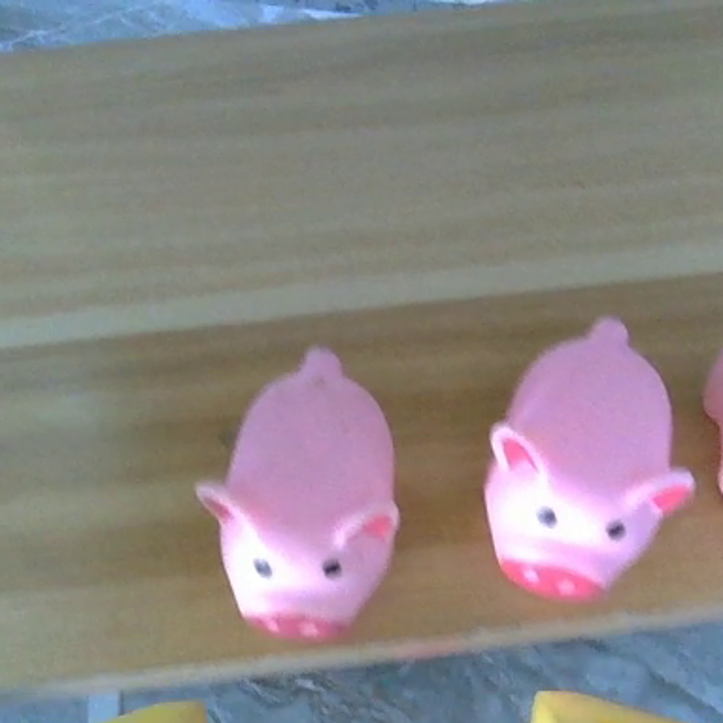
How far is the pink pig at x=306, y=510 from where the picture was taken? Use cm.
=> 12.1 cm
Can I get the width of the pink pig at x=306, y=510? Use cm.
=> 3.3 cm
